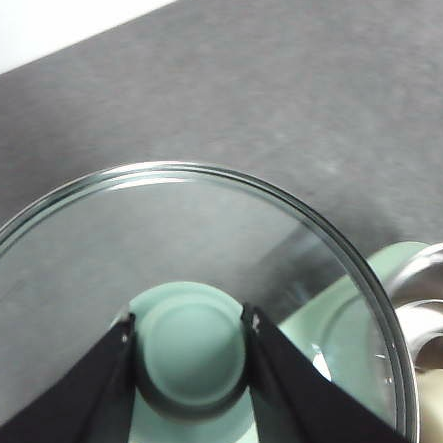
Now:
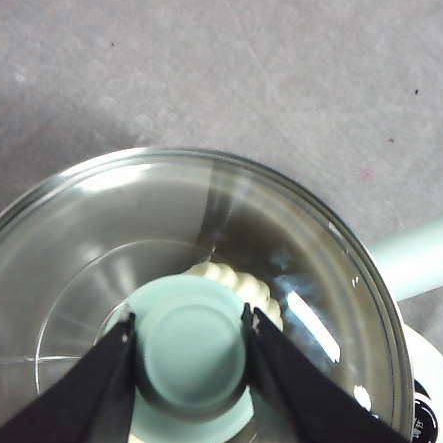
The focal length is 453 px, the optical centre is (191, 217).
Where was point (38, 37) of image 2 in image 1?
[345, 146]
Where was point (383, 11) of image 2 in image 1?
out of view
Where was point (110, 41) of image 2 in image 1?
[394, 161]
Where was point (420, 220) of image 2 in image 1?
out of view
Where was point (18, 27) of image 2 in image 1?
[333, 136]
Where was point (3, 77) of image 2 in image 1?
[318, 165]
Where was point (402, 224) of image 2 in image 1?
out of view
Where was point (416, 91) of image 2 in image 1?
out of view
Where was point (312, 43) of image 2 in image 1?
out of view
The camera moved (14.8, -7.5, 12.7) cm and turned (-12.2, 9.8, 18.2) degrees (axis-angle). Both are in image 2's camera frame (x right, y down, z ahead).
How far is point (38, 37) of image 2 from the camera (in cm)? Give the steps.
Same point in image 1: (345, 146)
Lens distortion: small
With the camera's turn undone = (345, 146) rotated by (12.2, -9.8, -18.2) degrees = (225, 14)
Shift in x = 225 − 38 = 187 px
Pixels from centre = 225 − 191 = 34 px
Depth = (focal length × move right − pixels from centre × move ahead) / shift = (453 × 14.8 − 34 × 12.7) / 187 = (6704.4 − 431.8) / 187 = 6272.6 / 187 = 33.5 cm
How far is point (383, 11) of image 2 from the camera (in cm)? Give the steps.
Same point in image 1: out of view, so can't triangulate
Estimated depth ≈ 39.0 cm
